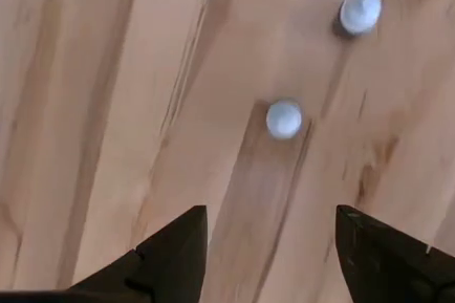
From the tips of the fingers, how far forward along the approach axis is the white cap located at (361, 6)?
71 millimeters
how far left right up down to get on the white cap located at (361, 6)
Right 42 millimeters; up 67 millimeters
